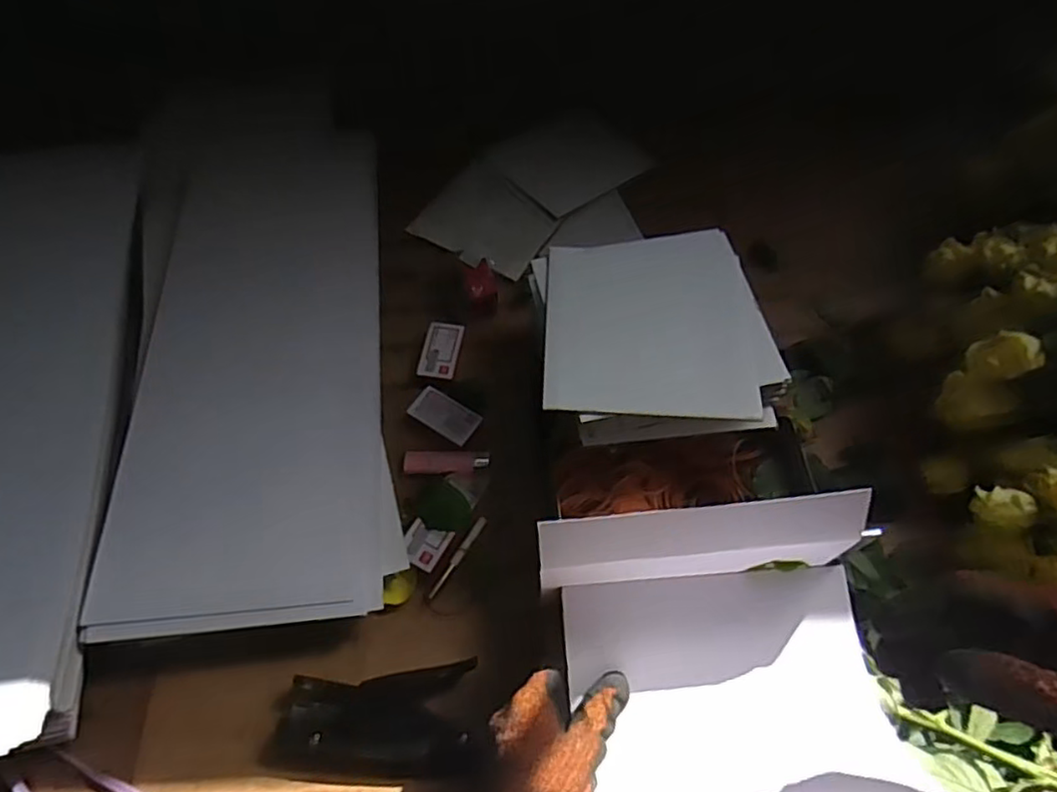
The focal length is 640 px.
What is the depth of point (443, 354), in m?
0.660
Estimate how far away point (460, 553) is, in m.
0.554
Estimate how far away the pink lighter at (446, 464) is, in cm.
59.7
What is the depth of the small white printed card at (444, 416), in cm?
62.0
